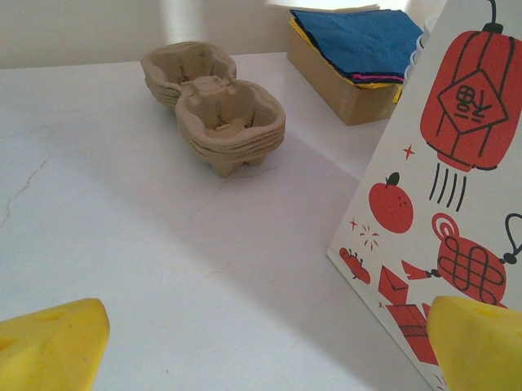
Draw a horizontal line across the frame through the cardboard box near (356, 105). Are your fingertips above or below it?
Below
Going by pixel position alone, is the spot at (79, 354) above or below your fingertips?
Below
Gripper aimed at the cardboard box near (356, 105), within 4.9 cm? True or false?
False
